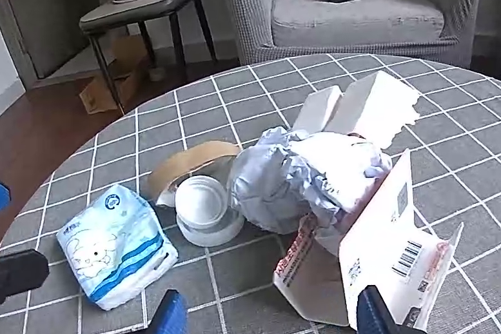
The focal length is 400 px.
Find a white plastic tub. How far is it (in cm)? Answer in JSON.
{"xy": [208, 212], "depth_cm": 23.1}
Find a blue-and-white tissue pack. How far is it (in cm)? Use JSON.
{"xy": [118, 251], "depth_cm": 20.9}
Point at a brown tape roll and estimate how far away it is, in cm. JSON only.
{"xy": [192, 157], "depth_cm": 24.1}
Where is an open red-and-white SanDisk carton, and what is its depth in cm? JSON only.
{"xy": [376, 247], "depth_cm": 17.0}
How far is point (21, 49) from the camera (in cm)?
195.1
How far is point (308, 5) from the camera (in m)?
1.06
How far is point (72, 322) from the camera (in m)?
0.19
